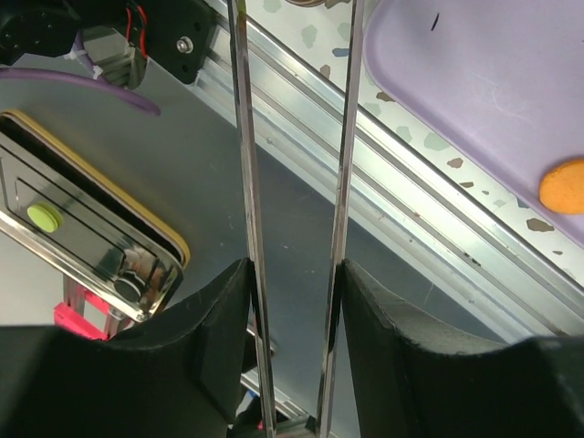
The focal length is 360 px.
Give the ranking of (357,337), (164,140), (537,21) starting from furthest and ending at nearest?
(164,140) > (537,21) > (357,337)

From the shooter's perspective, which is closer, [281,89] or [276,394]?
[281,89]

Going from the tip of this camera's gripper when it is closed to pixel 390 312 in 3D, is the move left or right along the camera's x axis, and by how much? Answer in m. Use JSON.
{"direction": "right", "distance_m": 0.024}

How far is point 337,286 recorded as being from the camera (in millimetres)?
142

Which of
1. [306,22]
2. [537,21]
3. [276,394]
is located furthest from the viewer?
[276,394]

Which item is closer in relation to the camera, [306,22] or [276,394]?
[306,22]

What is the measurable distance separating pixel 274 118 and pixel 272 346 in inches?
14.30

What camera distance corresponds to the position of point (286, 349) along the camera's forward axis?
538mm

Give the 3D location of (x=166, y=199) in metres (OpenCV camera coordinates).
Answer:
(-0.163, -0.031, 0.439)

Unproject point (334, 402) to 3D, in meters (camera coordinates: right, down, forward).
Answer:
(0.056, 0.282, 0.565)

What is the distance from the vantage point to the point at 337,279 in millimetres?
141

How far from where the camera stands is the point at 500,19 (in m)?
0.207

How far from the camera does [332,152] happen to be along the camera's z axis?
308 mm

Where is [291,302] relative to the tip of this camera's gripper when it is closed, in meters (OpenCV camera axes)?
(-0.008, 0.081, 0.309)

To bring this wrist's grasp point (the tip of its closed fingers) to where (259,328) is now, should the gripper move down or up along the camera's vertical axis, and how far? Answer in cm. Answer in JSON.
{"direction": "down", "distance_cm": 2.4}

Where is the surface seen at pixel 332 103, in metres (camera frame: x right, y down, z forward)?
(0.026, -0.096, 0.283)

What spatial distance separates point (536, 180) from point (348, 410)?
1.508ft

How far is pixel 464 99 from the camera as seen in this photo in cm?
24.0

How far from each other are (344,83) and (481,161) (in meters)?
0.116

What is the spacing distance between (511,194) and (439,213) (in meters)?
0.056

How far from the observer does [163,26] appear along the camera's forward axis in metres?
0.291

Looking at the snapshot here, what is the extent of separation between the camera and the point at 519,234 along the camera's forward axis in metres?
0.283

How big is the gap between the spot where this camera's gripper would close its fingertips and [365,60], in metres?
0.170

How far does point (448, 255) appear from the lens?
322 millimetres

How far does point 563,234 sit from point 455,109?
0.129 metres

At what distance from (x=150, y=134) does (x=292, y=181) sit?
17.0 cm

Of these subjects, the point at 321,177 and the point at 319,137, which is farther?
the point at 321,177
